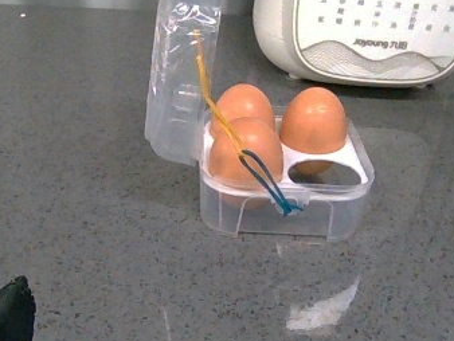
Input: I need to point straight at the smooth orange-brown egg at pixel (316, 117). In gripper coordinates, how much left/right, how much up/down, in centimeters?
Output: Right: 6.0 cm; down: 5.8 cm.
